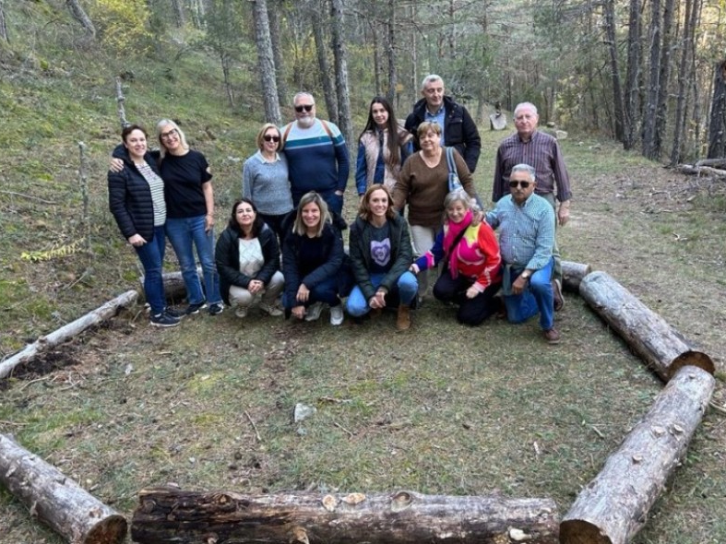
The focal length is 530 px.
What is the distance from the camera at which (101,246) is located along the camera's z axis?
22.3 ft

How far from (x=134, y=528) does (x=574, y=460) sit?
8.68ft

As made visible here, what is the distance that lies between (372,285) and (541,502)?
2.93 meters

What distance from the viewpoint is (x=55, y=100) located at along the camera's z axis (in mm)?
10242

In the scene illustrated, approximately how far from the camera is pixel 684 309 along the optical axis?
17.6 ft

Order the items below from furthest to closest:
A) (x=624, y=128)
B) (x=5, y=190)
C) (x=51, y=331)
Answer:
(x=624, y=128)
(x=5, y=190)
(x=51, y=331)

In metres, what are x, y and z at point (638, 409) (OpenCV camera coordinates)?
(2.02, 1.01, 3.87)

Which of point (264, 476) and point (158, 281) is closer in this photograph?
point (264, 476)

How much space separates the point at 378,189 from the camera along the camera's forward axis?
5.04 m

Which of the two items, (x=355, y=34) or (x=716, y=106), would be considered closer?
(x=716, y=106)

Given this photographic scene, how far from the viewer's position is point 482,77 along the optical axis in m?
23.0

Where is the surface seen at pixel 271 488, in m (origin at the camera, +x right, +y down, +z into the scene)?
(-0.57, 1.34, 3.30)

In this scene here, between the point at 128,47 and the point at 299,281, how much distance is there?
14506 mm

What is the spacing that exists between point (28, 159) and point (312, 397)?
6.41m

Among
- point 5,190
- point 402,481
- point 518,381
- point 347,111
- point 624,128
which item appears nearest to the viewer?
point 402,481

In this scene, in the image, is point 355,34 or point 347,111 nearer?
point 347,111

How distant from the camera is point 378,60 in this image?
17.9 metres

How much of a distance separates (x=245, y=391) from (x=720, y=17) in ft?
81.6

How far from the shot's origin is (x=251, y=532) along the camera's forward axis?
2781mm

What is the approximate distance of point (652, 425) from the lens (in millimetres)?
3348

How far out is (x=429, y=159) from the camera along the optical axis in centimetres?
527

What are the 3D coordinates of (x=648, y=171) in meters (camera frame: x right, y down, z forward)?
(6.93, -2.46, 12.86)

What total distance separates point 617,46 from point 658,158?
7.19 m
